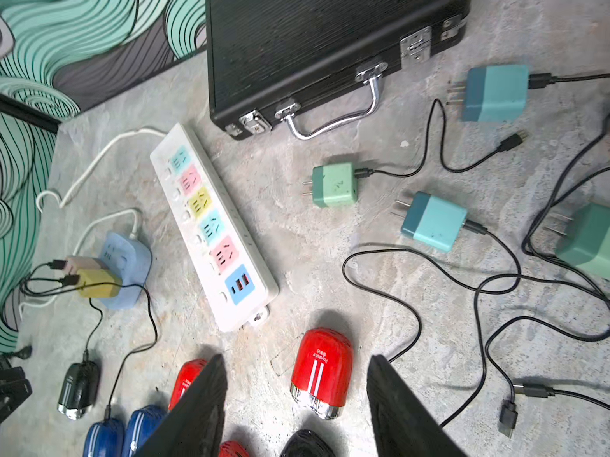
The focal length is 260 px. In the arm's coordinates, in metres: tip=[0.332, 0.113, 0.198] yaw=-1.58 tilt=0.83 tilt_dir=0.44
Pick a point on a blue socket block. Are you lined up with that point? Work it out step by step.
Blue socket block: pixel (127, 253)
Going straight down, the gripper lands at: (375, 325)
Error right in the picture ≈ -0.359 m
Error up in the picture ≈ 0.081 m
Picture right, in the arm's axes = (cos(yaw), sin(yaw)) = (cos(-1.58), sin(-1.58)) = (-0.009, -1.000)
Picture up, in the arm's axes = (-sin(yaw), cos(yaw)) = (1.000, -0.009)
Move = error right × picture right + error up × picture up = -0.359 × (-0.009, -1.000) + 0.081 × (1.000, -0.009) = (0.084, 0.358) m
Target = tip + move = (0.332, 0.113) + (0.084, 0.358) = (0.416, 0.471) m
Length of the move = √(0.084² + 0.358²) = 0.368 m
Lined up (within 0.02 m)? 0.368 ≥ 0.02, so no
